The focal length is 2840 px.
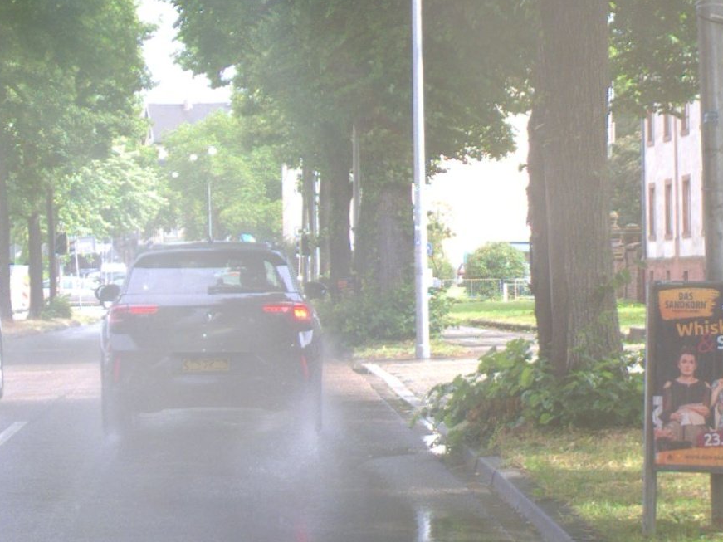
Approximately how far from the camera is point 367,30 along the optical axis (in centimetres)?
4374

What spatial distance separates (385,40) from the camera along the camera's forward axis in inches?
1729

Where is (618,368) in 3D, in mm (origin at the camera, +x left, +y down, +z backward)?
(-1744, 655, -19331)

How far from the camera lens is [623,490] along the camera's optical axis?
51.4 feet

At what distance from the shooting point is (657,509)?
14.6m

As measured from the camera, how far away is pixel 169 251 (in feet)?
70.9

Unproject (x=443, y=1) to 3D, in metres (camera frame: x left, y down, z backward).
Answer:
(-1.12, -3.68, -39.11)

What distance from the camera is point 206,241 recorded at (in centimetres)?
2166

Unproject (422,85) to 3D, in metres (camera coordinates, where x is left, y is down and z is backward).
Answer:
(-0.94, -2.81, -43.39)

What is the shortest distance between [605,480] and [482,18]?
27569 millimetres

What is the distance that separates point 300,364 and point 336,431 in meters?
0.58

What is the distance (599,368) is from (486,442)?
0.92m

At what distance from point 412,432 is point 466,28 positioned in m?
21.9

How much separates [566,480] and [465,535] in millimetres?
3147

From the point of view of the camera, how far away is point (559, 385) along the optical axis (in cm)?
1908

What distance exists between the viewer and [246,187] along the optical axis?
2157 centimetres

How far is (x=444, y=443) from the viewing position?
21.1 m
